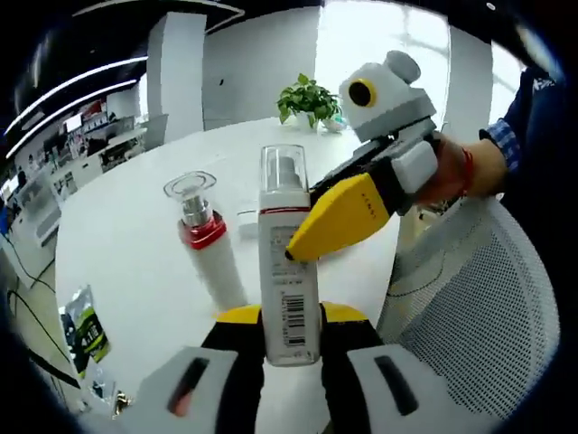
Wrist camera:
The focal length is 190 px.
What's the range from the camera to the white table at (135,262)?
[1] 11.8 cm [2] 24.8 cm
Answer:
[2] 24.8 cm
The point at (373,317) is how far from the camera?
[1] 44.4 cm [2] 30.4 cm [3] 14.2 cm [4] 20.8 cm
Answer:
[4] 20.8 cm
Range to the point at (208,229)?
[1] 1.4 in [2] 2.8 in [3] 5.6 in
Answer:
[3] 5.6 in
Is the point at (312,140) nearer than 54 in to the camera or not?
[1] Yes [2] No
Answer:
[1] Yes
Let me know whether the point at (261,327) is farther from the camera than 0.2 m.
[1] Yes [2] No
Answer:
[2] No
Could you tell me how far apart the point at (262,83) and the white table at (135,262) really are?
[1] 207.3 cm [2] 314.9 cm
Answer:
[2] 314.9 cm
